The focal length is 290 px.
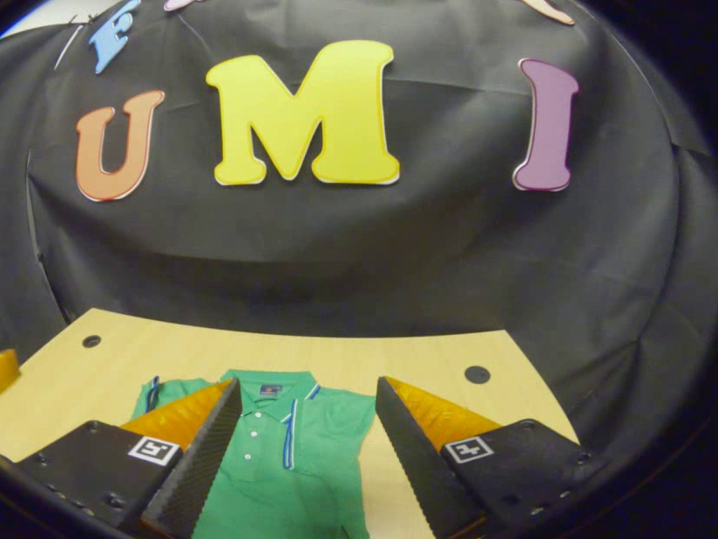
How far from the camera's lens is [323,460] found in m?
0.291

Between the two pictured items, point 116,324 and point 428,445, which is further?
point 116,324

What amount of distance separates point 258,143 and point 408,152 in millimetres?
262

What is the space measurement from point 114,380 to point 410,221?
65.3 centimetres

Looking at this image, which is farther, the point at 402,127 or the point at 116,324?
the point at 116,324

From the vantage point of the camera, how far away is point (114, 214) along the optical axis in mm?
458

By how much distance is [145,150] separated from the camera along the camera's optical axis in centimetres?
40.9

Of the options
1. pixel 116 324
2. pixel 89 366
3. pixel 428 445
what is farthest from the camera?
pixel 116 324

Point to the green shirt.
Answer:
(271, 481)

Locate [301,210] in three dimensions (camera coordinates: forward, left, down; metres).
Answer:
(0.478, 0.099, -0.119)

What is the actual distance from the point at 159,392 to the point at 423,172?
0.624m

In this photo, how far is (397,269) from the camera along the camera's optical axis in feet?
1.763

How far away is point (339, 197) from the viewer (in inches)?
18.40

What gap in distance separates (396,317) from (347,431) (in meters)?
0.302

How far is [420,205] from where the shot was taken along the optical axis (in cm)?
46.9

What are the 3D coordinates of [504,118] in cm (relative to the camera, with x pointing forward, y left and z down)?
(37.4, -27.6, -29.2)

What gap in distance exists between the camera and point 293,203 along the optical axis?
47.2cm

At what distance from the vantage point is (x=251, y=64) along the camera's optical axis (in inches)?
13.85
